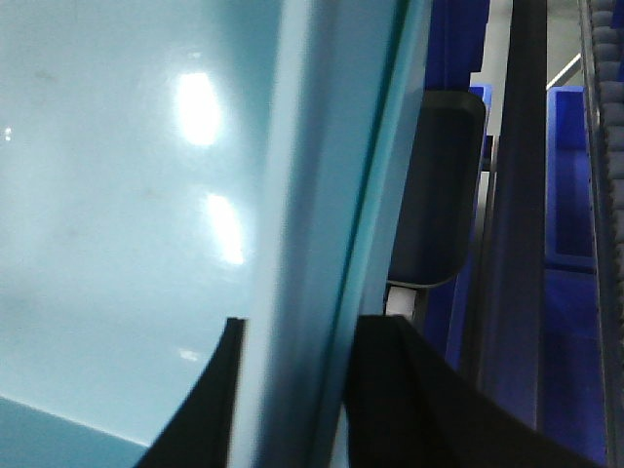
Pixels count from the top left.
Seen from the camera, the point at column 475, row 136 lies at a depth of 17.7 inches.
The camera sees the point at column 440, row 225 at a depth of 15.9 inches.
Taking depth into account, the point at column 198, row 108 and the point at column 307, row 415 are 4.7 inches apart.
The light-blue bin at column 118, row 195 sits 7.3 inches from the camera.
The point at column 287, row 78 lies at a distance from the light-blue bin at column 118, row 195 of about 5.4 inches.
For the point at column 532, row 425 versus the point at column 307, row 415, the deeper object is the point at column 532, row 425.
distance from the point at column 475, row 136 to the point at column 435, row 185 is roughly 2.7 inches
